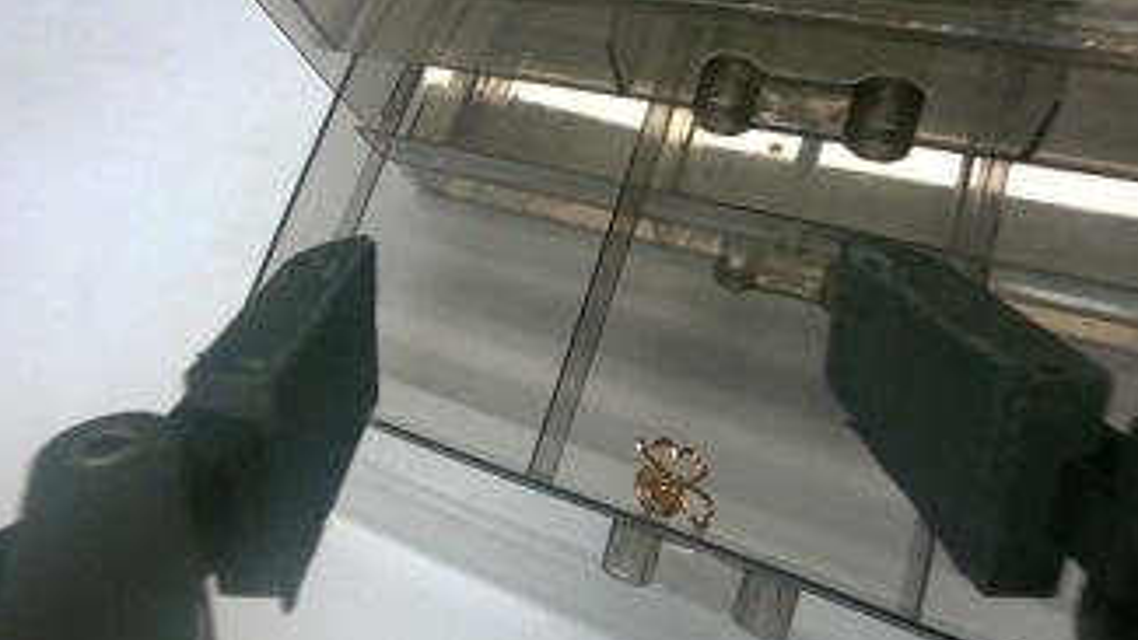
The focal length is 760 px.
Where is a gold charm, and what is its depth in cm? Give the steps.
Position in the image: (667, 491)
Edges: (635, 484), (695, 484)
Span in the image = 695 − 635 = 60 px
Actual span ≈ 1.5 cm
Distance = focal length × actual span ÷ span in the image = 760 × 1.5 ÷ 60 = 19.0 cm
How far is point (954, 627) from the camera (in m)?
0.162
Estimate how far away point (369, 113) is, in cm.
19.3
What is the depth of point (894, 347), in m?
0.085
